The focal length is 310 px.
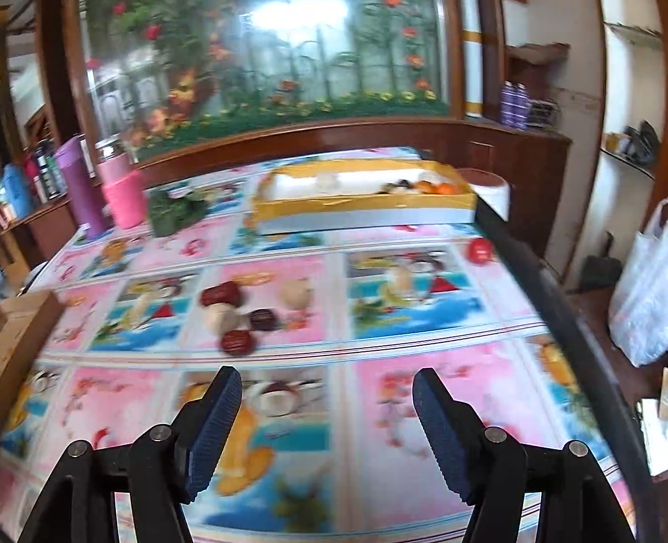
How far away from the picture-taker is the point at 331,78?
1207 millimetres

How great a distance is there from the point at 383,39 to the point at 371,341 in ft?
4.69

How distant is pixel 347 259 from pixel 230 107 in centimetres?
127.3

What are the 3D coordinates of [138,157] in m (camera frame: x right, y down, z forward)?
(-0.987, -0.598, 1.267)

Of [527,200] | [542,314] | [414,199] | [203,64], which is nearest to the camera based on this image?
[542,314]

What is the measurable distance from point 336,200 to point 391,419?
261 millimetres

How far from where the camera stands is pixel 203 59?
3.491 feet

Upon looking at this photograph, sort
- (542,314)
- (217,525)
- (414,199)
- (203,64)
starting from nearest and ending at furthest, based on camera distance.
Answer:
(217,525) → (542,314) → (414,199) → (203,64)

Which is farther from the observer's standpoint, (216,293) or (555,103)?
(555,103)

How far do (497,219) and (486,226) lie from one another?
0.03 metres

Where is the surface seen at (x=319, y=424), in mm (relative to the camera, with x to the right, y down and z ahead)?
(-10, 103, 189)

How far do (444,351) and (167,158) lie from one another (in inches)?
57.88

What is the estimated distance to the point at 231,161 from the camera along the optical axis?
129.6 centimetres

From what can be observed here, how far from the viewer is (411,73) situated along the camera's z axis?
1196mm

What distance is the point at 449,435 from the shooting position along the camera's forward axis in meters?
0.07

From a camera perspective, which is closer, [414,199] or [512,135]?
[414,199]

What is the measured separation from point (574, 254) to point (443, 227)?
3.606 feet

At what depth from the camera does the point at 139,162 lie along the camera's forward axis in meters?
1.26

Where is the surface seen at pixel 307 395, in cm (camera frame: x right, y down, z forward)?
(-1.9, 8.9, 20.9)

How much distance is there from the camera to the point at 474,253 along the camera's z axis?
0.30 meters

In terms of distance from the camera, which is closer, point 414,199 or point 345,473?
point 345,473

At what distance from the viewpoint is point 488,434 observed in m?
0.07

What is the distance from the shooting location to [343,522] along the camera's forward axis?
0.13 metres
